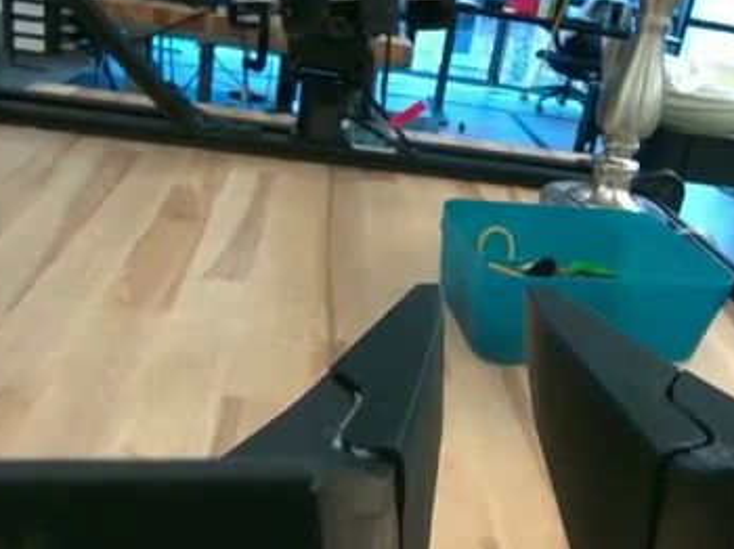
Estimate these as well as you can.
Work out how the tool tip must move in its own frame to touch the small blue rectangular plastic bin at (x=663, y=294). right by 13.7 cm; down by 15.2 cm; forward by 29.7 cm
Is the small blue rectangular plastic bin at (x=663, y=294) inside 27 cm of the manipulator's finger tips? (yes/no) no
